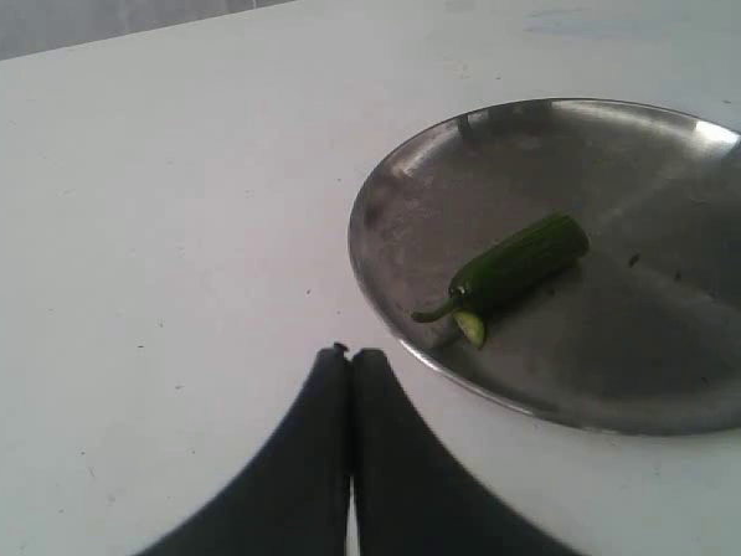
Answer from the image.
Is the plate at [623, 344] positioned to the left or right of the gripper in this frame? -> right
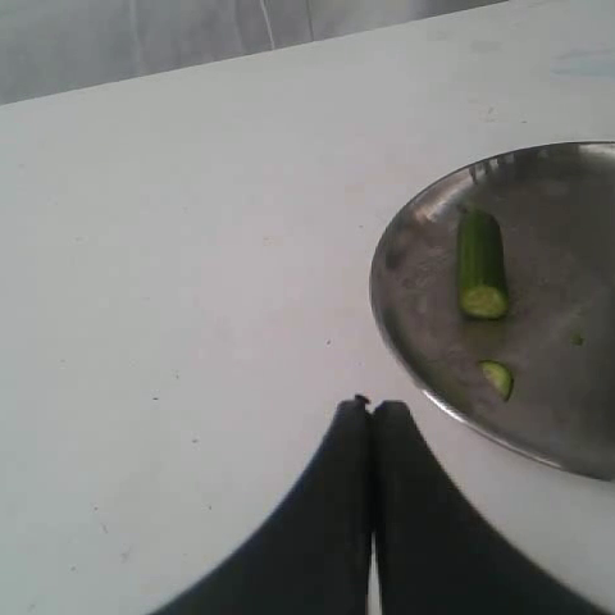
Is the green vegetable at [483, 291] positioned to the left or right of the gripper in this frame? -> right
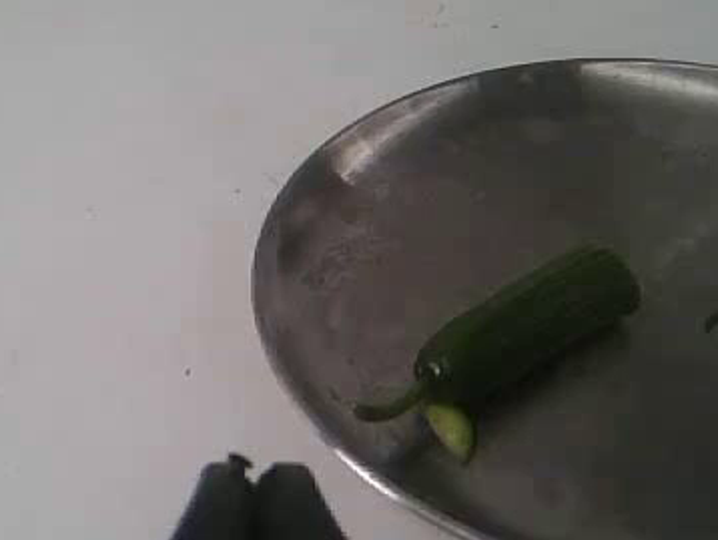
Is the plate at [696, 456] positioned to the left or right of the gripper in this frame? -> right
